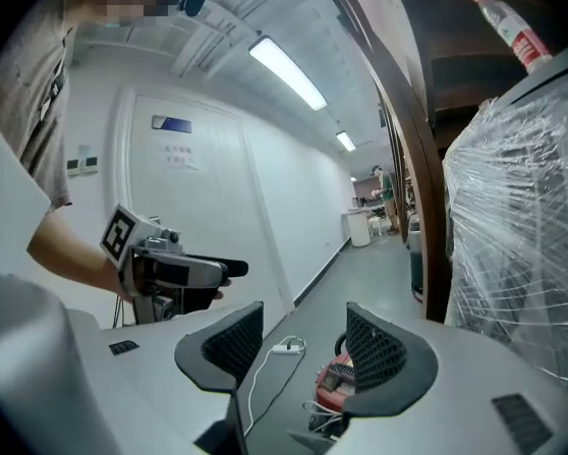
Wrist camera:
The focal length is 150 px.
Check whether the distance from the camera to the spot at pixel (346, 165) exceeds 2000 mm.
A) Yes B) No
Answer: A)
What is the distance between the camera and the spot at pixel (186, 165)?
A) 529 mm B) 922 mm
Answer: B)
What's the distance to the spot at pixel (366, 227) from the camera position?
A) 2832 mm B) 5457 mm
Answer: A)
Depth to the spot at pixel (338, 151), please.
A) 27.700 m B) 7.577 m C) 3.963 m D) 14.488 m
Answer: C)
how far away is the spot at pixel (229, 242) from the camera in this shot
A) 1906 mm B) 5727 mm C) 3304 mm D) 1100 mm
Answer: D)
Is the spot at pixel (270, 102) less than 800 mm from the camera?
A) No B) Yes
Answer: A)
